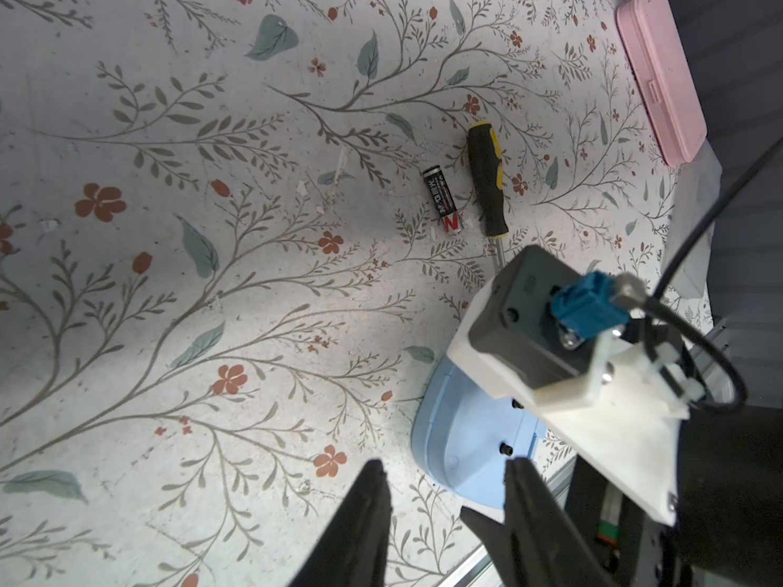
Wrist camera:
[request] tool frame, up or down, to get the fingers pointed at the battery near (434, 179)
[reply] up
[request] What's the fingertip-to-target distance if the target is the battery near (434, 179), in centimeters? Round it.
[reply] 19 cm
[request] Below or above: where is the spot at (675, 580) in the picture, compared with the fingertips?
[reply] below
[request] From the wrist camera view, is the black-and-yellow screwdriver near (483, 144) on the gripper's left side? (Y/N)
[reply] N
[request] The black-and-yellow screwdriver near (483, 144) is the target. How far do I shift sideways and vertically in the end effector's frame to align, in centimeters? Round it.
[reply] right 3 cm, up 5 cm
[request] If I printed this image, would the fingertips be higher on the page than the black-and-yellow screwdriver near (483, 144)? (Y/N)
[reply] N
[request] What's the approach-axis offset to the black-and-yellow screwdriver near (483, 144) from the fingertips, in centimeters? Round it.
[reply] 21 cm
